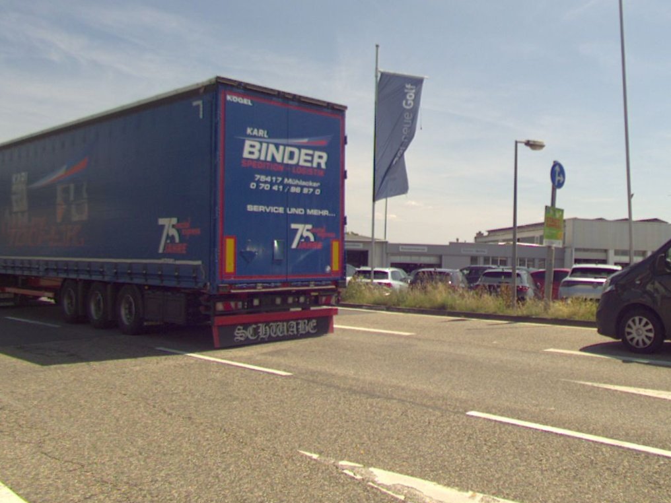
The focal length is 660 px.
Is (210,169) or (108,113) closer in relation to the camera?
(210,169)

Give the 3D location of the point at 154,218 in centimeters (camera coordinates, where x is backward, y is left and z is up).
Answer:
(-1153, 293, 54)

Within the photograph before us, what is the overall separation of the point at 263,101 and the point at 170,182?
217cm

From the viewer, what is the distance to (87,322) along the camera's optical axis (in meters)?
13.2

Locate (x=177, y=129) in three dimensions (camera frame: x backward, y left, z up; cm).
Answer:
(-1081, 240, 187)

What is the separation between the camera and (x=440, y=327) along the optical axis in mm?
10863

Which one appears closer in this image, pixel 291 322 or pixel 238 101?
pixel 238 101

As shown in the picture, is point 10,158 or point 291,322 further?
point 10,158

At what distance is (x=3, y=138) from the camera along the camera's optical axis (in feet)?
56.2

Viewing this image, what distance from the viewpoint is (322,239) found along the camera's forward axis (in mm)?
10828

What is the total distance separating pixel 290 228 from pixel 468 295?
6.47 m

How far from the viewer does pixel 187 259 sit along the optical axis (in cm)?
1078

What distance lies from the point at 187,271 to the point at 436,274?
7.65 metres

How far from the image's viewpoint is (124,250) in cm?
1241

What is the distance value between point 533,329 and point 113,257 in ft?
24.9

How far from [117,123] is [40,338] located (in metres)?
3.83

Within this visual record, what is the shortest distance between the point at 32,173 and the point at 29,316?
3.43 metres

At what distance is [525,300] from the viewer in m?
14.2

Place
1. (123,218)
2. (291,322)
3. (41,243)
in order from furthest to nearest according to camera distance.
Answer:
(41,243), (123,218), (291,322)

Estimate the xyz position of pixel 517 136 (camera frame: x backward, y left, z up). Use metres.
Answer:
(-14.92, -4.24, 2.61)

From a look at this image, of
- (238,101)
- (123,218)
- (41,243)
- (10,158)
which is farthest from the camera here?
(10,158)

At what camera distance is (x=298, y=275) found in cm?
1040

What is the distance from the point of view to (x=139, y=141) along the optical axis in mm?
11939
